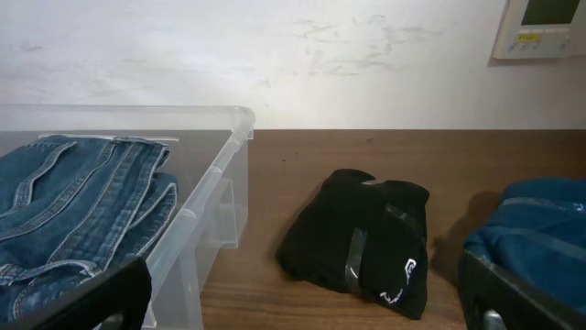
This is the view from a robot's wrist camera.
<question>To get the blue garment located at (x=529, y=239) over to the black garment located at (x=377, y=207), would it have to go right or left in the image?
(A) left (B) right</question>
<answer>A</answer>
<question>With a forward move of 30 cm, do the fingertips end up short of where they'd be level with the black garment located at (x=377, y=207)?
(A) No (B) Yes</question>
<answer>A</answer>
